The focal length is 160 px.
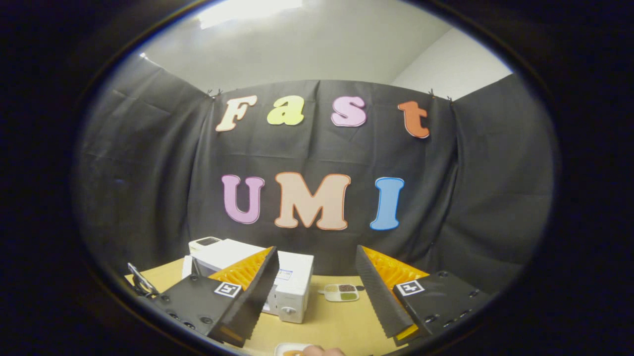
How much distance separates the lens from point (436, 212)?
0.715 meters

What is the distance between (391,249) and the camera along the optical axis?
0.743 metres

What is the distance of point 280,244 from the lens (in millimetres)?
798

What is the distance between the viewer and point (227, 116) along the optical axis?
0.864 m

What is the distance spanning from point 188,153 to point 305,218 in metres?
0.960

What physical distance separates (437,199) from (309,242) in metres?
0.781

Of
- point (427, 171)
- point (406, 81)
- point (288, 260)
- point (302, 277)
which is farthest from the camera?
point (406, 81)

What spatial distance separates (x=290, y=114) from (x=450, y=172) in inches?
40.54

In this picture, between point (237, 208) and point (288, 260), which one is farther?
point (237, 208)

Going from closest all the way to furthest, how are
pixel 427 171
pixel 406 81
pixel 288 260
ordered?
pixel 288 260 < pixel 427 171 < pixel 406 81

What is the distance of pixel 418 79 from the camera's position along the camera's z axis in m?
1.152

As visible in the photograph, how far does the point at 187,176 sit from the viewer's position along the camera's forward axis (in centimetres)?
80.9

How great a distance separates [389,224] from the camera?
75.7cm

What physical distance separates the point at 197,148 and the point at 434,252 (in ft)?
5.715

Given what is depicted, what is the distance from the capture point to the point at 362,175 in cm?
78.5

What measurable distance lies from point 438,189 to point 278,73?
2354 mm

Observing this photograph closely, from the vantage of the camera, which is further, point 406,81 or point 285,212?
point 406,81

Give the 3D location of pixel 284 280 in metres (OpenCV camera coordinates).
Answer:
(-0.105, 0.346, 0.388)

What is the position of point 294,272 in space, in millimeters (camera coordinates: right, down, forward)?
(-82, 355, 454)

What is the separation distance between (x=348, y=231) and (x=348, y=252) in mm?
148

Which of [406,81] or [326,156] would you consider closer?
[326,156]

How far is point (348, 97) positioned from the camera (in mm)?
823

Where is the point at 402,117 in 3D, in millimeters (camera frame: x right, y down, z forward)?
(495, -426, 764)
